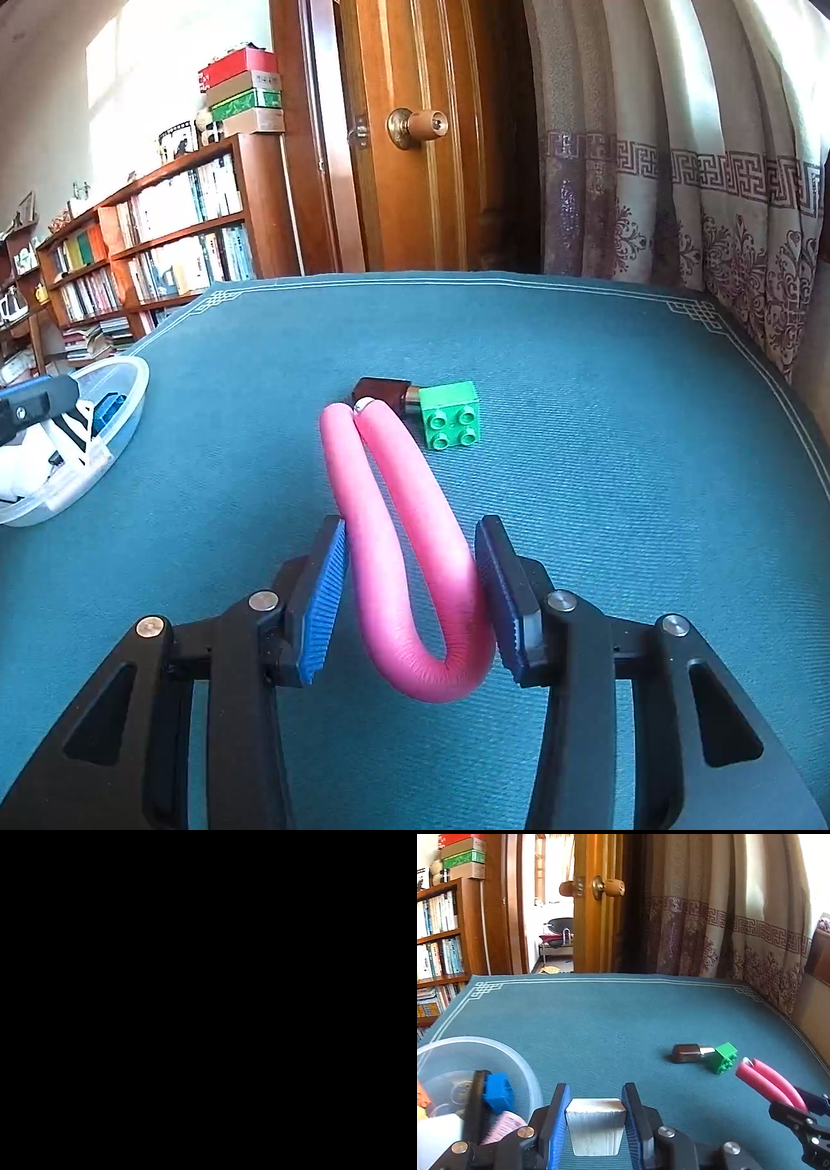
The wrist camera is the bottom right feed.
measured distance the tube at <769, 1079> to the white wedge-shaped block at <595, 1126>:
0.180 meters.
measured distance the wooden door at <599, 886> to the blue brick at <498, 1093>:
0.544 meters.
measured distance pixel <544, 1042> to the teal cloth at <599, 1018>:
0.104 meters.
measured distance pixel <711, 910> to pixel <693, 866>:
0.161 meters.
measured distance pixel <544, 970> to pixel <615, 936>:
2.150 meters.
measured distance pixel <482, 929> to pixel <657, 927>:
0.930 meters.
